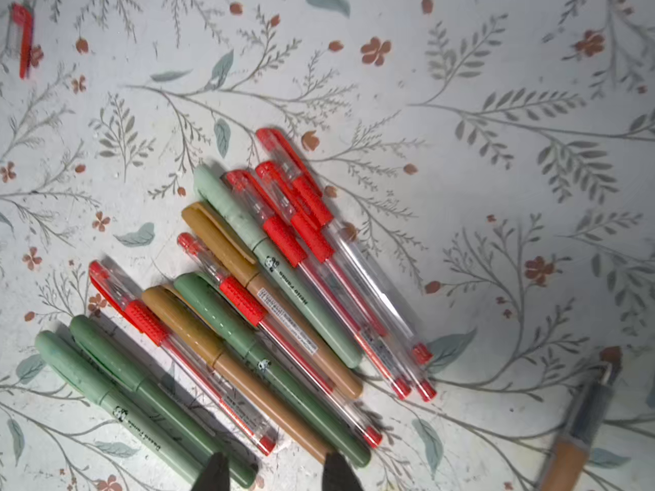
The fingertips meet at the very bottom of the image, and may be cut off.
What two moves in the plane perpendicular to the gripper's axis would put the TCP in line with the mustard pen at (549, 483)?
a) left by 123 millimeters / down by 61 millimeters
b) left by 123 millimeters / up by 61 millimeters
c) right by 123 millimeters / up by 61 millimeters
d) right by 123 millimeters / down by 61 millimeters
d
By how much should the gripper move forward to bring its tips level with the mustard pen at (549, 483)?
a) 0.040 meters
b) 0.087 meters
a
